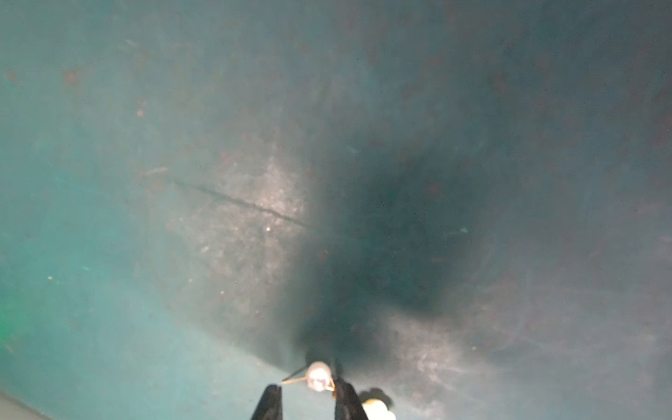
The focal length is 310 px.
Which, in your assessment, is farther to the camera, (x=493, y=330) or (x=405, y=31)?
(x=493, y=330)

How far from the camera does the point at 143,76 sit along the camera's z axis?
79 millimetres

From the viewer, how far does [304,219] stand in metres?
0.088

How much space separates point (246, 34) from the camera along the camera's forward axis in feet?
0.249

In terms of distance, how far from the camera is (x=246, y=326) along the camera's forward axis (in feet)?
0.324

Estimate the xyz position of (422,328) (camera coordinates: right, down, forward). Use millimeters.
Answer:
(25, 33, 96)

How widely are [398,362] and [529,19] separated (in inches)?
3.51

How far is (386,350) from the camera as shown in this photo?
9.9 centimetres

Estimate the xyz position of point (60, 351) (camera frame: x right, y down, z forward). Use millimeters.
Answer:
(-107, 51, 106)

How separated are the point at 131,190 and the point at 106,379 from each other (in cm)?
7.6

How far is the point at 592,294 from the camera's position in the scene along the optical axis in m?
0.091

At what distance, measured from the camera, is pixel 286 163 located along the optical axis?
8.4cm

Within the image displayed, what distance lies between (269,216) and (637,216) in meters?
0.091

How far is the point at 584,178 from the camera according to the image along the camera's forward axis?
0.083m

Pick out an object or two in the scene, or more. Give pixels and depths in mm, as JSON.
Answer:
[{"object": "earring", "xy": [318, 377], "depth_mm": 98}]

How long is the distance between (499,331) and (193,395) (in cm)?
10.6
